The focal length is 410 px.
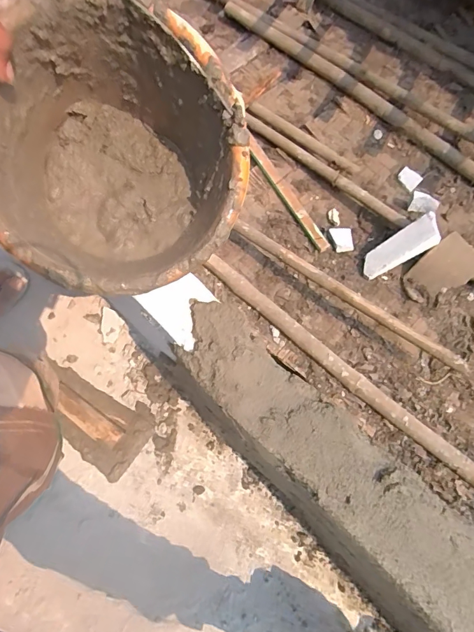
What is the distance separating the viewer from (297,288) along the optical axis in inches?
52.35

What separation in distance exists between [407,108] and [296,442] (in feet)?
5.263

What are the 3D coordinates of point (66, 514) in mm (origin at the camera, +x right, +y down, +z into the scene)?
(-253, 295, 614)

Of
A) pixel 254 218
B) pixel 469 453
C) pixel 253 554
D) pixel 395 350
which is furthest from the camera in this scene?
pixel 254 218

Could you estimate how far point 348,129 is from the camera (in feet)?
5.270

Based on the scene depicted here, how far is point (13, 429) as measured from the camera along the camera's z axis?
267mm

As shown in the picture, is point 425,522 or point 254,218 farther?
point 254,218

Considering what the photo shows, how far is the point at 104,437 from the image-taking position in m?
0.614

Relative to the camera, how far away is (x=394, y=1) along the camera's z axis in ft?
6.771

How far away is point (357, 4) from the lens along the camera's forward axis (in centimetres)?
185.7

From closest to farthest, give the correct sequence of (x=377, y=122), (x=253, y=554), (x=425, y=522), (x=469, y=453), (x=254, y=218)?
(x=425, y=522) < (x=253, y=554) < (x=469, y=453) < (x=254, y=218) < (x=377, y=122)

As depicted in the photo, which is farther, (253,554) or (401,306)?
(401,306)

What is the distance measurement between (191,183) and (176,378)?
32.6cm

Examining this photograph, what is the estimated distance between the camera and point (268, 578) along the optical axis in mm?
589

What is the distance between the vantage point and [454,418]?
115.8 cm

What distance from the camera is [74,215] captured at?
0.461m

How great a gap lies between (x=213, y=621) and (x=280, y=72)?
5.811 feet

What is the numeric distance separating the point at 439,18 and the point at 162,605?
2565mm

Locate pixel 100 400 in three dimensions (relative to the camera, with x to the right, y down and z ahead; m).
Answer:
(-0.224, 0.139, 0.681)

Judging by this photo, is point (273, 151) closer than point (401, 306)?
No

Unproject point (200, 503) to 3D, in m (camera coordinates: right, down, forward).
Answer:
(-0.056, 0.285, 0.629)

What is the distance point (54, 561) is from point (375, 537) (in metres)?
0.459

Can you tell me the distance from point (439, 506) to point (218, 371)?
258mm
